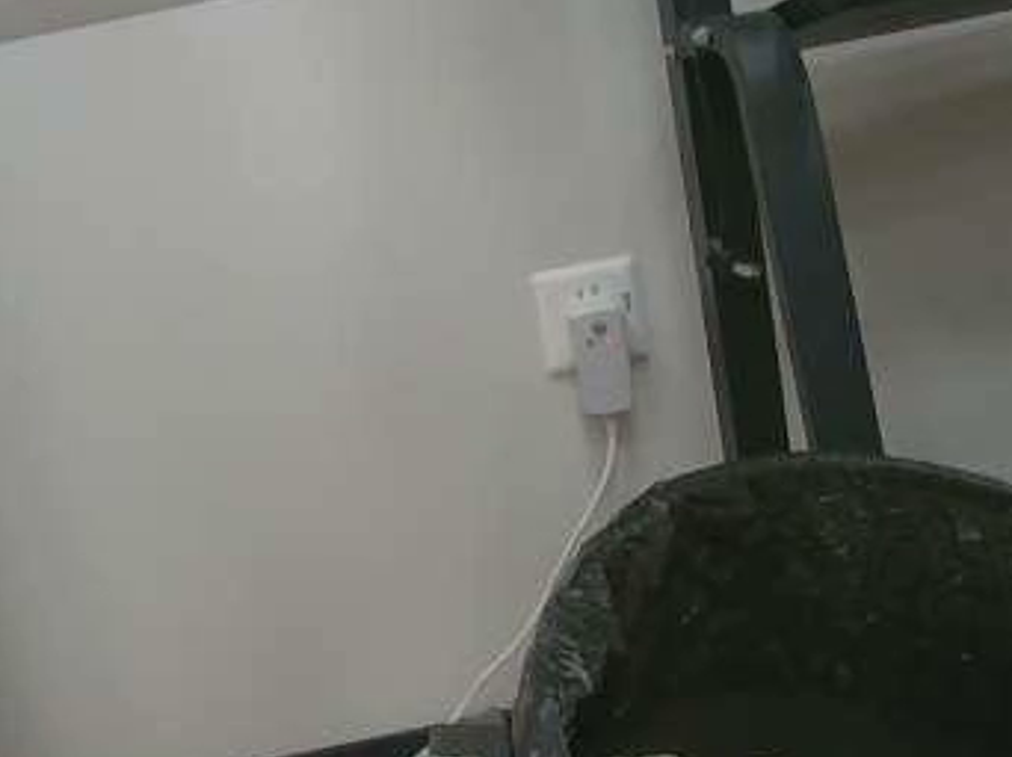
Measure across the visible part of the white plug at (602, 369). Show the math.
Actual size: about 9.1 cm
Opposite edges: (595, 303), (608, 414)
Size in the image = sqrt((608 - 595)^2 + (414 - 303)^2) = 112 px
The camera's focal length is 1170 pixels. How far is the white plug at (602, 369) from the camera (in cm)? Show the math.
Depth = focal length * actual size / size in the image = 1170 * 9.1 / 112 = 95.1 cm
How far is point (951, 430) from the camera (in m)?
1.016
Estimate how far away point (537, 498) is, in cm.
100.2
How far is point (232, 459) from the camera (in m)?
0.978
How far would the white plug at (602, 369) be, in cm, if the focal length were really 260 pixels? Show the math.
Depth = focal length * actual size / size in the image = 260 * 9.1 / 112 = 21.1 cm
